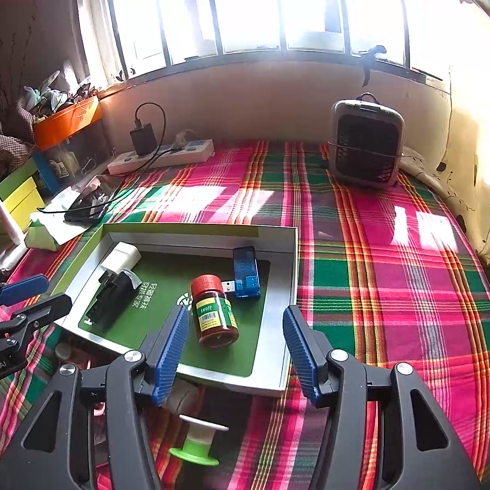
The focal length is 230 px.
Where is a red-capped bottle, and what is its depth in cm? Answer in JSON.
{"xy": [213, 315], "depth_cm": 16.5}
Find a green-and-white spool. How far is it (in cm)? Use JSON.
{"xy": [199, 440], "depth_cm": 10.9}
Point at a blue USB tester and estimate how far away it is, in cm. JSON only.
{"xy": [247, 271], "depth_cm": 20.9}
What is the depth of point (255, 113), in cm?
45.9
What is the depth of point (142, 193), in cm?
38.5
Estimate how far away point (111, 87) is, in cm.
47.7
